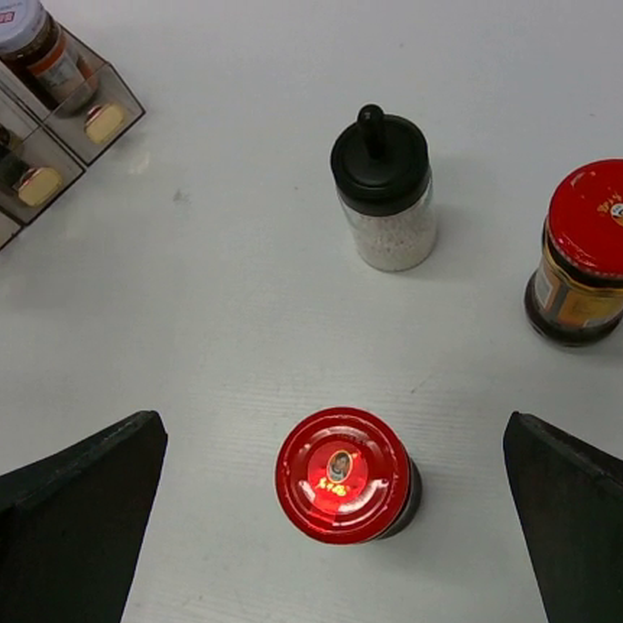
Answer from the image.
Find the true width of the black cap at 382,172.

63 mm

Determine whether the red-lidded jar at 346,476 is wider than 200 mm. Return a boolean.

false

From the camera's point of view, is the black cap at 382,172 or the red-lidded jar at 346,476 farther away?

the black cap

